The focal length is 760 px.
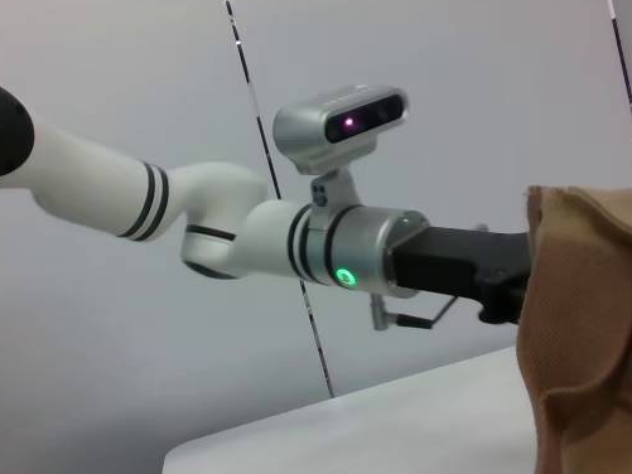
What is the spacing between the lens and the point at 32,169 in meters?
0.519

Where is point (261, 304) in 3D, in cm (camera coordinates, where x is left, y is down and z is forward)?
(6.1, 7.6, 85.2)

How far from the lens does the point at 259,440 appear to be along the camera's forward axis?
2.663 ft

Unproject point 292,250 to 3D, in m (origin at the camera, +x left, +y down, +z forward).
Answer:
(0.018, 0.010, 0.577)

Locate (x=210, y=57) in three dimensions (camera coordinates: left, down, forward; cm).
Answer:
(11.2, -19.1, 81.2)

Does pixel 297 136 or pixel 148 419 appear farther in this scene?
pixel 148 419

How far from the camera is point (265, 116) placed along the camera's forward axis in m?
0.827

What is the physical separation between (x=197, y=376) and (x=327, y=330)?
0.155 metres

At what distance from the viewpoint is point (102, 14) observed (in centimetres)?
79.2

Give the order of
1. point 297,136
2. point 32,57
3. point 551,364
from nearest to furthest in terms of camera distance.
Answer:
point 551,364
point 297,136
point 32,57

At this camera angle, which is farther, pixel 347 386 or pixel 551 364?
pixel 347 386

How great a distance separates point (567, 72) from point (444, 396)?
15.08 inches

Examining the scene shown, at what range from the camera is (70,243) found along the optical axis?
2.676ft

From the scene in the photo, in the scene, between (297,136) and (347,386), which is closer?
(297,136)

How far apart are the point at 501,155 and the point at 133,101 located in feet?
1.342

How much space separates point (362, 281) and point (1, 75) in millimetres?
476

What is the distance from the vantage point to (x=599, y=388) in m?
0.321

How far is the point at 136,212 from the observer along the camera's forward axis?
0.579m

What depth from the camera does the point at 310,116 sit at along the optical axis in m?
0.514

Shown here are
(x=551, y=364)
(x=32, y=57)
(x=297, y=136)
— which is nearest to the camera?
(x=551, y=364)

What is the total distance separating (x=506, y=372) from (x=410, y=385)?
106mm

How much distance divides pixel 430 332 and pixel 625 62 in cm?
37.1

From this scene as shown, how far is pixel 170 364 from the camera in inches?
33.35
